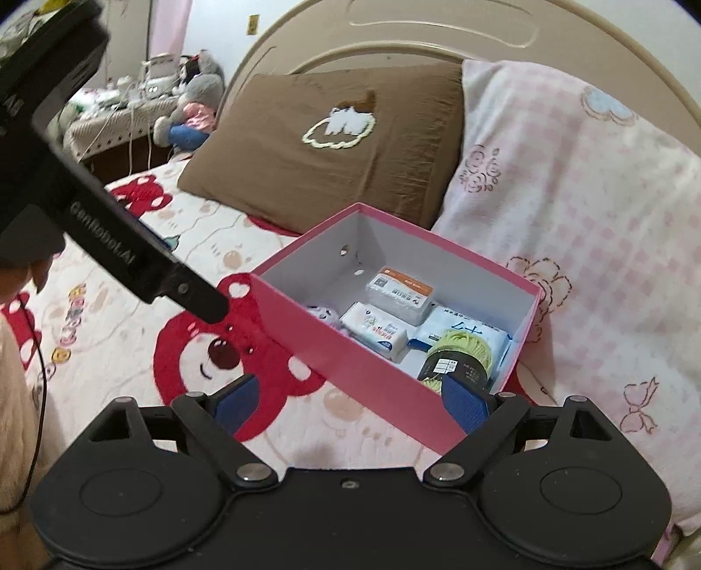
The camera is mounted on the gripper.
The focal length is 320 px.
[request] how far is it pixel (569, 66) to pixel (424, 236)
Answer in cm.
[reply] around 34.1 cm
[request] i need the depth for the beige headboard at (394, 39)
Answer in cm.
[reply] around 45.5 cm
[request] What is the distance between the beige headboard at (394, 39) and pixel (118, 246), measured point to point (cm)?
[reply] around 60.8 cm
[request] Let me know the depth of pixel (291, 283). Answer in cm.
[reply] around 41.4 cm
